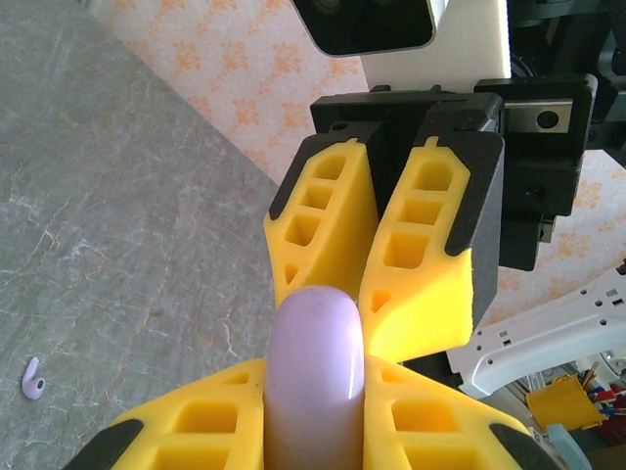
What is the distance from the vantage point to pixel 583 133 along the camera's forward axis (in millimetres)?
119

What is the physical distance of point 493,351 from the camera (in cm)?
41.2

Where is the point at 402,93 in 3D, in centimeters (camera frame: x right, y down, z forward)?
(3.4, -5.1, 13.7)

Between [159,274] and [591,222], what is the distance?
0.67 m

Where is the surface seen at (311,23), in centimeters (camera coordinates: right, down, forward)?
(0.1, -6.8, 12.3)

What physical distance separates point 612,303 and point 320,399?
1.342 feet

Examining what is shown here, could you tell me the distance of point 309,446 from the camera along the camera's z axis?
0.07 meters

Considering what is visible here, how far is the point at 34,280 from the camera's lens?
341mm

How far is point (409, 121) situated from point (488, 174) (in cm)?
4.4

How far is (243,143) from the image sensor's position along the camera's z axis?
0.73 metres

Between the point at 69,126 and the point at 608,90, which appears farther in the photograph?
the point at 69,126

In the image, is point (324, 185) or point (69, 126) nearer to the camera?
point (324, 185)

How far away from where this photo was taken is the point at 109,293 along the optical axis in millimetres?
379

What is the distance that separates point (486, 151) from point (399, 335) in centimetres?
5.5

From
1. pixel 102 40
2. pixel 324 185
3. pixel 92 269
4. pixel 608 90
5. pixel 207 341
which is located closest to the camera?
pixel 324 185

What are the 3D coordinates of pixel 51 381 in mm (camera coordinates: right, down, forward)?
(-207, 117, 307)

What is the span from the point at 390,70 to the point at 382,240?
0.249ft

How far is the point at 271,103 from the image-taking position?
0.68 meters

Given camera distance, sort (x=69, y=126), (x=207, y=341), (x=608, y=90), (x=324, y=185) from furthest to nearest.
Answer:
(x=69, y=126), (x=207, y=341), (x=608, y=90), (x=324, y=185)

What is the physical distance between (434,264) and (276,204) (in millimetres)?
57

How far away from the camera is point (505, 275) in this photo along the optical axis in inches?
28.29

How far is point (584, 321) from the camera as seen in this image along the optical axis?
1.201ft
